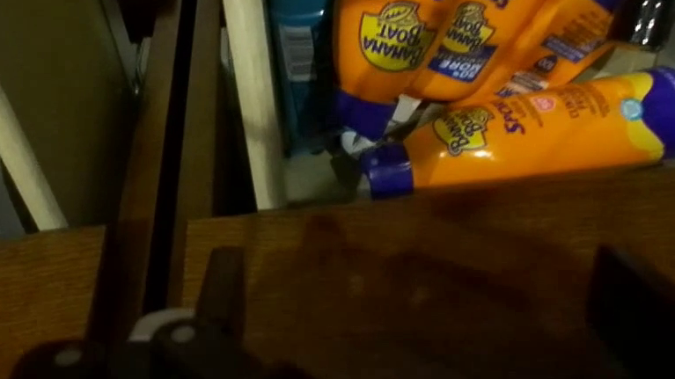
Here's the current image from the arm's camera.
<question>What's the range from the camera to pixel (x=363, y=217)?</question>
<answer>0.220 meters.</answer>
<question>What's the z-distance of pixel (x=201, y=112) from the camera?</question>
<answer>0.320 meters.</answer>
<question>What is the direct line distance between pixel (x=592, y=354) and pixel (x=609, y=235)?</question>
<answer>0.048 meters.</answer>
<question>Depth reading at pixel (x=664, y=6)?</question>
<answer>0.306 meters.</answer>
<question>What is the distance between the camera and pixel (x=647, y=256)?</question>
<answer>0.206 meters.</answer>
<question>For pixel (x=618, y=68) and pixel (x=592, y=354), how much farther from the camera is the first?</question>
<answer>0.221 meters.</answer>
<question>How much distance separates the camera from pixel (x=609, y=235)?</question>
<answer>0.212 meters.</answer>
<question>Please compute the straight-line distance between pixel (x=363, y=217) and pixel (x=618, y=68).</question>
<answer>0.253 meters.</answer>
